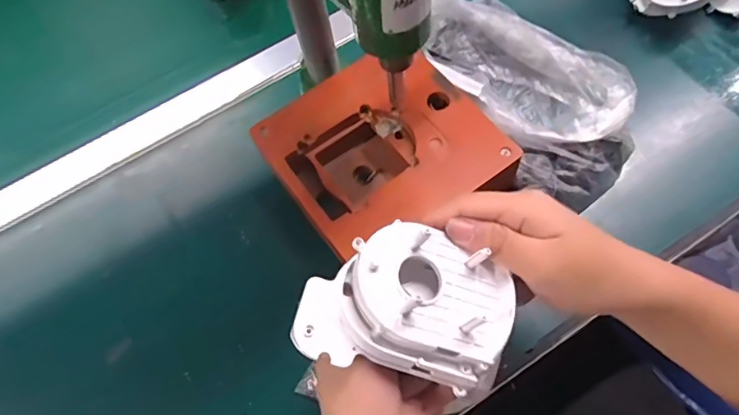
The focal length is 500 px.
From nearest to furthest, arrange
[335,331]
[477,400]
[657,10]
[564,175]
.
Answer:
[335,331] < [477,400] < [564,175] < [657,10]

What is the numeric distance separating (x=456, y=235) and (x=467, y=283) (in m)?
0.027

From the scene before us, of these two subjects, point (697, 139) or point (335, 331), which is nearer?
point (335, 331)

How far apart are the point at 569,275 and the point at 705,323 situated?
0.289 ft

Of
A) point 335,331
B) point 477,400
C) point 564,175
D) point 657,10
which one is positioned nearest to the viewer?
point 335,331

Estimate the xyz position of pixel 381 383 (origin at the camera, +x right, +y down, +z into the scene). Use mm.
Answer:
(6, 86, 243)

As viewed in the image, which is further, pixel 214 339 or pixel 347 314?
pixel 214 339

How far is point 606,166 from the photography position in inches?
15.94

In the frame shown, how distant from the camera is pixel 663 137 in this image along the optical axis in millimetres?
432

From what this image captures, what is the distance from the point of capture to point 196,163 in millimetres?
465

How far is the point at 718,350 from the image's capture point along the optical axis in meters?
0.271

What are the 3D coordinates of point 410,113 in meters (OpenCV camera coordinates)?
(0.032, -0.072, 0.382)

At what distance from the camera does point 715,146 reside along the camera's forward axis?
1.391 ft

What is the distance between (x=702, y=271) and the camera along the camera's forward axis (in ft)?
1.863

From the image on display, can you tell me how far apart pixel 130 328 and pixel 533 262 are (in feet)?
1.092

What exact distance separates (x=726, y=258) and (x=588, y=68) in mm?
332

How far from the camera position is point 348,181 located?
1.329 feet

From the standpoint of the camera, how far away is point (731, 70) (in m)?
0.453

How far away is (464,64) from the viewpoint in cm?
47.9

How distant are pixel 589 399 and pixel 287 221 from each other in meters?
0.294

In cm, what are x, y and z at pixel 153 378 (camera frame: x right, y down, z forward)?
(-17.0, 13.4, 39.4)

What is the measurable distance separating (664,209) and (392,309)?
0.965 feet

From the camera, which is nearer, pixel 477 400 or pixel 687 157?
pixel 477 400
